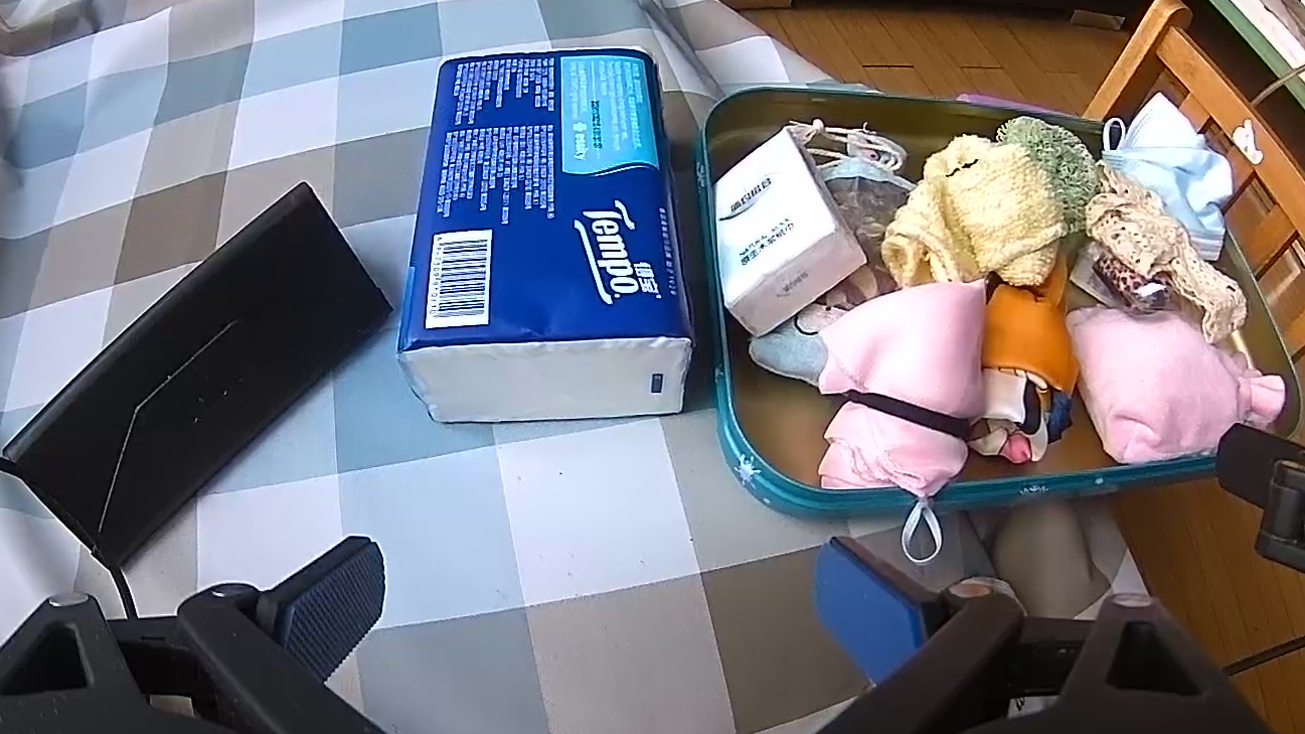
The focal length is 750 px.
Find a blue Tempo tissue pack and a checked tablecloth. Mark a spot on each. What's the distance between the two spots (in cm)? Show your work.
Blue Tempo tissue pack: at (552, 231), depth ≈ 25.8 cm
Checked tablecloth: at (95, 120), depth ≈ 39.4 cm
Offset in the image plane ≈ 34.1 cm
Depth offset = 39.4 - 25.8 = 13.6 cm
Distance = √(offset in the image plane² + depth offset²) = √(34.1² + 13.6²) = 36.7 cm
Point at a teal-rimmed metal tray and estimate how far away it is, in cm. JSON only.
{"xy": [990, 497], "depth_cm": 24.8}
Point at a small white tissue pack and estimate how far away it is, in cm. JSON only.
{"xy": [784, 231], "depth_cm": 26.4}
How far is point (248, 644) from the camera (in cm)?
7.9
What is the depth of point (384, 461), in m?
0.280
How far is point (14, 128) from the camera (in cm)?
38.2
